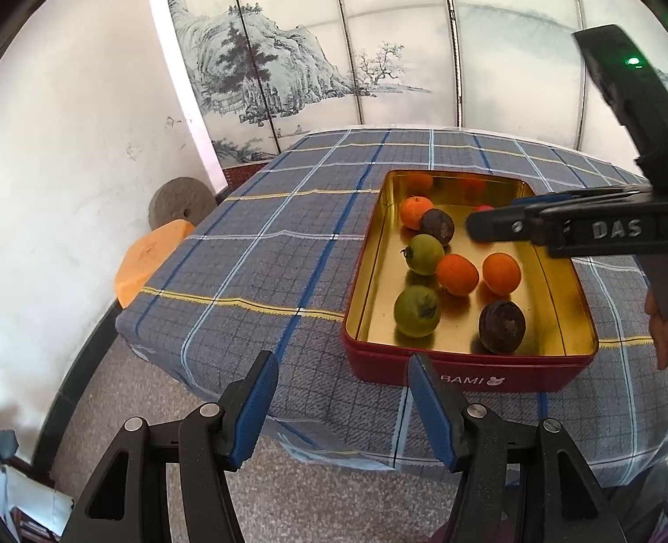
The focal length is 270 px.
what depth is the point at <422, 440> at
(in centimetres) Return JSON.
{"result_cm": 14.3}
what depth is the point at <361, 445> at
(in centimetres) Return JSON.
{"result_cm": 15.4}
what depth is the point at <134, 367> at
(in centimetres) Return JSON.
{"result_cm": 98.5}
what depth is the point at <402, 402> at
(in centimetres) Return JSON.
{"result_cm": 16.5}
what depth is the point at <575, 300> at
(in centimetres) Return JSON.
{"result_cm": 14.5}
